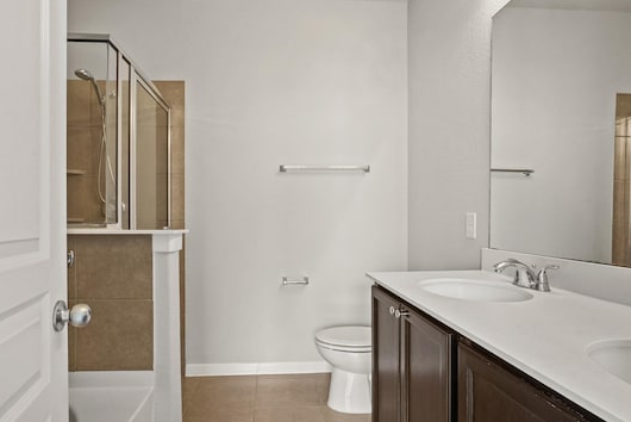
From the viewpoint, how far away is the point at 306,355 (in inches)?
110

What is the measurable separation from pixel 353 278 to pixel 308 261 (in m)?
0.34

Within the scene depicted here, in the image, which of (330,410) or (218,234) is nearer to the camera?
(330,410)

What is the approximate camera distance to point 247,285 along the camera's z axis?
2.75 metres

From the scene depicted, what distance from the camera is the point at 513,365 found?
0.77 metres

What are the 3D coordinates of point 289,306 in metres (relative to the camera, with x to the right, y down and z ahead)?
(-0.18, 0.68, 2.79)

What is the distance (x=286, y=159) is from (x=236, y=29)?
3.13ft

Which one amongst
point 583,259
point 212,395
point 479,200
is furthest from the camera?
point 212,395

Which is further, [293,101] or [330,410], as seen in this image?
[293,101]

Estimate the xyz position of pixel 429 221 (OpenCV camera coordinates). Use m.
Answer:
(0.70, 0.06, 2.52)

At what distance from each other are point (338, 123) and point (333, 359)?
1566mm

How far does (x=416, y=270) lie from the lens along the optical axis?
2.73 metres

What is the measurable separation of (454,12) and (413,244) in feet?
4.64

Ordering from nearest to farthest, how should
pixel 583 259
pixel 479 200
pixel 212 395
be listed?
pixel 583 259 → pixel 479 200 → pixel 212 395

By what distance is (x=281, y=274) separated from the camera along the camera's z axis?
2.79m

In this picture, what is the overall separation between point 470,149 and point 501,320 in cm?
122

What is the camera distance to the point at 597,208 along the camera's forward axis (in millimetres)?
1312

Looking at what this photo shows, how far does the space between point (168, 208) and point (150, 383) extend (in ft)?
4.33

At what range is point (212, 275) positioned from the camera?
8.95ft

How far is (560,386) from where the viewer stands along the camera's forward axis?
64 cm

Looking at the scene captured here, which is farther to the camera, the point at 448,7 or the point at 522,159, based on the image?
the point at 448,7

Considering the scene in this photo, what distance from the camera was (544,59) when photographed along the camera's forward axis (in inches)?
60.9

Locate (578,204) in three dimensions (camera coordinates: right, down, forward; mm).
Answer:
(881, -21, 1389)
